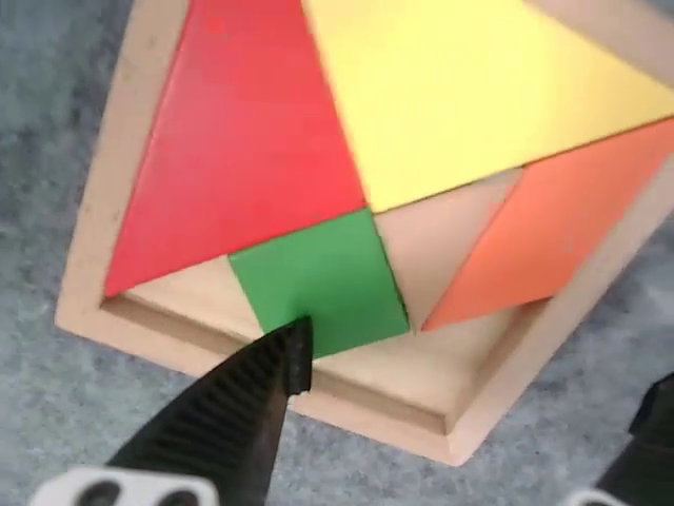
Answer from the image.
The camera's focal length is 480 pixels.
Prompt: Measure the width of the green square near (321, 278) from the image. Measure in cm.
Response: 3.7 centimeters

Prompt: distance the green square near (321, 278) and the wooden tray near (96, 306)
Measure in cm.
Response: 5.8 centimeters

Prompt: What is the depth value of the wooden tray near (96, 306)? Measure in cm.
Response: 12.3 centimeters

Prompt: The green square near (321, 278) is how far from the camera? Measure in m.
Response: 0.120 meters

